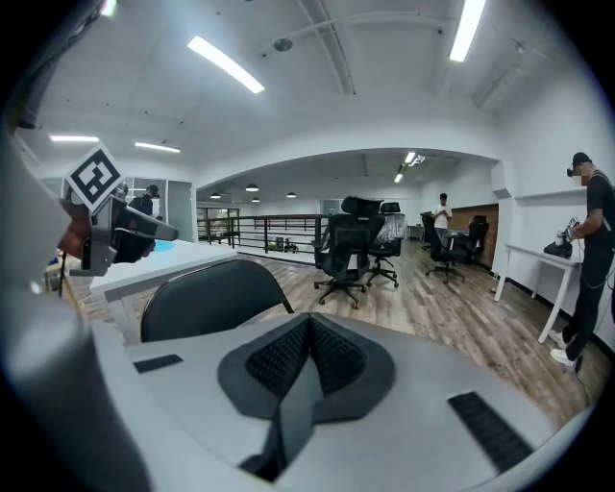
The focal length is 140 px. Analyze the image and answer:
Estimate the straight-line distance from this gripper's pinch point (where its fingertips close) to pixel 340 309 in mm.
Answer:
1481

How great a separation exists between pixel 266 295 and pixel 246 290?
0.078 m

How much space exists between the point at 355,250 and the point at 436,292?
1.460 m

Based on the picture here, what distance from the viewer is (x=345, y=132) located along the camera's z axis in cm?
226.6

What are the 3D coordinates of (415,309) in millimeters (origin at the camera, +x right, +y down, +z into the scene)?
(1140, 724, 1261)

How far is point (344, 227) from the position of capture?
1174 millimetres

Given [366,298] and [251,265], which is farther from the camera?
[366,298]

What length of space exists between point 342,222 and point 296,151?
2.418 meters

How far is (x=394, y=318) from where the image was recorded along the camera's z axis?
46.41 inches

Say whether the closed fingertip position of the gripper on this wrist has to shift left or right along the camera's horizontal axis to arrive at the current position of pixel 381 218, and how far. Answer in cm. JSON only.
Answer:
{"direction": "right", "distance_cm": 64.3}

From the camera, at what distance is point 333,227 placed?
1.184m

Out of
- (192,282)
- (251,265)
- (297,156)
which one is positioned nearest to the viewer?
(192,282)

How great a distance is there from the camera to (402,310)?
4.211 feet

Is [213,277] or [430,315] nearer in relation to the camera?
[213,277]

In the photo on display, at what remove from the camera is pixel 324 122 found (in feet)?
7.803

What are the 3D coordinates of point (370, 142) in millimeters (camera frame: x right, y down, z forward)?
(1076, -1745, 2132)

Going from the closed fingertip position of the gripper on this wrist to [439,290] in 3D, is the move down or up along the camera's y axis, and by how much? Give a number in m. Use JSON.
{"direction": "down", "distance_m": 0.621}

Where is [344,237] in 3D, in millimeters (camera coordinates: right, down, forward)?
(307, -39, 1230)

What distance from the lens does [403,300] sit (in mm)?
1475

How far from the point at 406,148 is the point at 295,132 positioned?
2.218 m

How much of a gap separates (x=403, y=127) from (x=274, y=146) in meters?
2.661

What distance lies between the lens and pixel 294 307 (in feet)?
4.752

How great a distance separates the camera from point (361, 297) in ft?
5.302

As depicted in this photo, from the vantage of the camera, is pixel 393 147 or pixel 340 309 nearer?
pixel 340 309

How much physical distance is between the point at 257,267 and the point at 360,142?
2.766 meters

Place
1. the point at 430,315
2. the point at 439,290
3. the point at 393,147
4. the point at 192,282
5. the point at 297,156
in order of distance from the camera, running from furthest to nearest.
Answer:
the point at 297,156
the point at 393,147
the point at 439,290
the point at 430,315
the point at 192,282

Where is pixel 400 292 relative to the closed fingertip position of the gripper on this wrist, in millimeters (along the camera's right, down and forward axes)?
(1198, 605, 1548)
